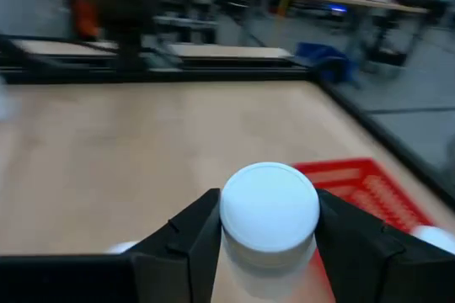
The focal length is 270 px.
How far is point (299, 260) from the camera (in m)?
0.10
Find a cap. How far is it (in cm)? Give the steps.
Position in the image: (270, 202)
Edge pixels: (269, 162), (269, 252)
Span in the image = 252 − 162 = 90 px
Physical span ≈ 3.3 cm
Depth = focal length × physical span ÷ span in the image = 270 × 3.3 ÷ 90 = 9.9 cm
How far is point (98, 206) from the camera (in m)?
0.27
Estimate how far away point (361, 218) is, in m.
0.08
